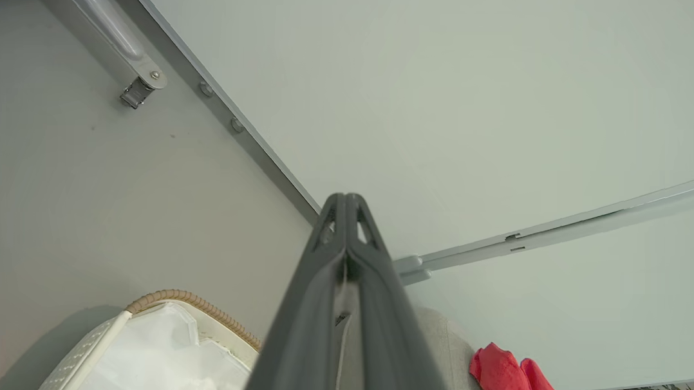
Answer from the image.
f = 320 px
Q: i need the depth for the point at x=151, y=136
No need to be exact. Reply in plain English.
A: The point at x=151, y=136 sits 61 cm from the camera.
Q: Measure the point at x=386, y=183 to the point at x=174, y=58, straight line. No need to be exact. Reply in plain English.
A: The distance of the point at x=386, y=183 from the point at x=174, y=58 is about 57 cm.
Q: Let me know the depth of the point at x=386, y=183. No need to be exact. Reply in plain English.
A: Measured from the camera, the point at x=386, y=183 is 78 cm away.
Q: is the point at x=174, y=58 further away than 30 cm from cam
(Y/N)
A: Y
